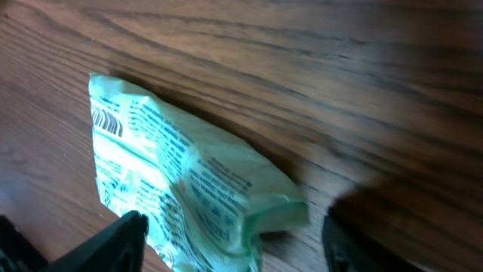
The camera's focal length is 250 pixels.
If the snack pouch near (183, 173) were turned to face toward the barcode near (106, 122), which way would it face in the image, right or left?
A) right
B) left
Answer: B
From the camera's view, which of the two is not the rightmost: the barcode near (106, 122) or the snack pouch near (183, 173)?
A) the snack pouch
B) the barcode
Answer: B
